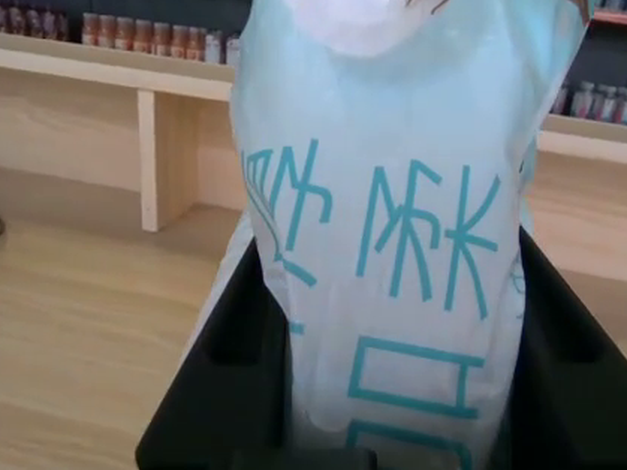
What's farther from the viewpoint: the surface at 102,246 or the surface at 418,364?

surface at 102,246

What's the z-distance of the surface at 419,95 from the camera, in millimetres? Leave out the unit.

77

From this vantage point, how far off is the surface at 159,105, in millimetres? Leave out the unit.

500

